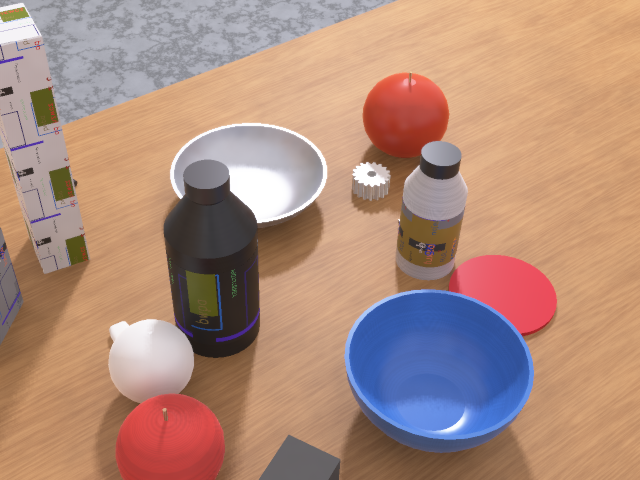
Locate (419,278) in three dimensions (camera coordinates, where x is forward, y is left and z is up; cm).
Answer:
(71.2, -8.1, -3.1)

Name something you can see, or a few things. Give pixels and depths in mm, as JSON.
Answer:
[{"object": "bowl", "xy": [260, 168], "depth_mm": 802}, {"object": "bottle", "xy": [213, 263], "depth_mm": 580}]

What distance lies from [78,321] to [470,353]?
11.69 inches

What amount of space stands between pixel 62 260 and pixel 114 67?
148.6 centimetres

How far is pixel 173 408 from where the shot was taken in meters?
0.54

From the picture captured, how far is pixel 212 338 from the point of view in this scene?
2.078ft

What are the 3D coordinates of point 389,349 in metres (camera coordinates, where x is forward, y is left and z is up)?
(0.638, -0.051, -0.080)

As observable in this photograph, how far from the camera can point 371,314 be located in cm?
61.9

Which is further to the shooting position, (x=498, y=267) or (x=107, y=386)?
(x=498, y=267)

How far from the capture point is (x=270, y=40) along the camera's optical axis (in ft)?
7.24

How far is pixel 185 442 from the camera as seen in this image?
0.53 m

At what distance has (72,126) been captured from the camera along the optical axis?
2.777 feet

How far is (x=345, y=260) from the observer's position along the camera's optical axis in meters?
0.73

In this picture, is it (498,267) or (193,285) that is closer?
(193,285)

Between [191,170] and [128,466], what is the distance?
0.621 feet

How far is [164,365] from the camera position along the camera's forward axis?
58.2 centimetres

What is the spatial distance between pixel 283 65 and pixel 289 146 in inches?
6.58

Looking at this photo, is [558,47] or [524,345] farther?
[558,47]
